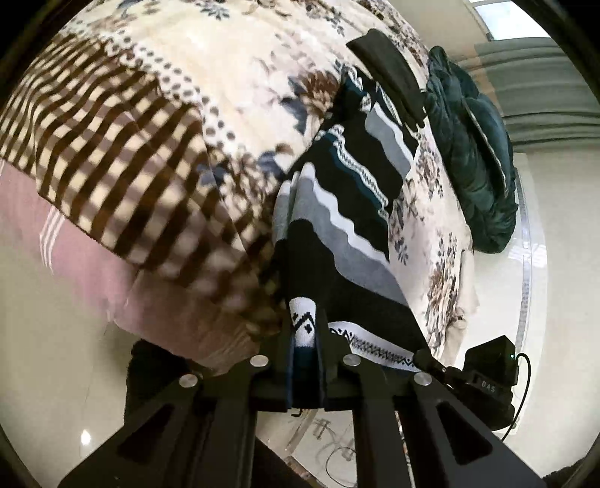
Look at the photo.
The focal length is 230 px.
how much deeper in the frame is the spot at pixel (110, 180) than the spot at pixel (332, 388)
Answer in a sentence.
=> The range offset of the spot at pixel (110, 180) beyond the spot at pixel (332, 388) is 7.6 cm.
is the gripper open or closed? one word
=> Open
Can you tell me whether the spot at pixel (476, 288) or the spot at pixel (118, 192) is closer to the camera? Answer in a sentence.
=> Depth-wise, of the spot at pixel (476, 288) and the spot at pixel (118, 192), the nearer is the spot at pixel (118, 192).
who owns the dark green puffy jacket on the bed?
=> Can't tell from the photo.
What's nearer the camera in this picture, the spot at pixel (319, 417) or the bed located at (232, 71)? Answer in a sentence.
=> Of the two, the spot at pixel (319, 417) and the bed located at (232, 71), the one nearest the camera is the bed located at (232, 71).
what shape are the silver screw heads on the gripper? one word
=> Round
